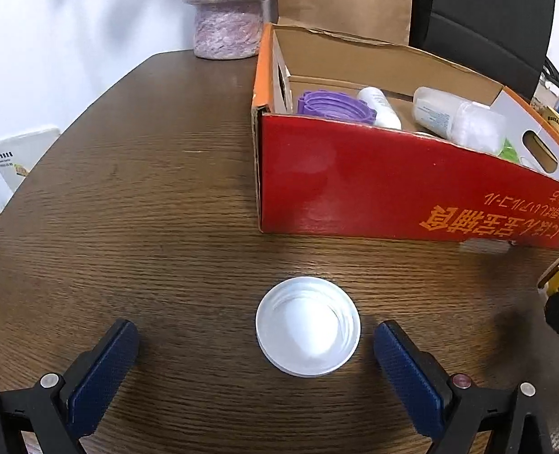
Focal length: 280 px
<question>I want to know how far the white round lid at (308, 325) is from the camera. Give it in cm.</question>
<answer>10.3</answer>
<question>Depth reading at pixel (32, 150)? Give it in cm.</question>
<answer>54.9</answer>
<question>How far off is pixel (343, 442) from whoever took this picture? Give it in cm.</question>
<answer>8.3</answer>
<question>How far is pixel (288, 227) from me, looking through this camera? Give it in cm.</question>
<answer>14.1</answer>
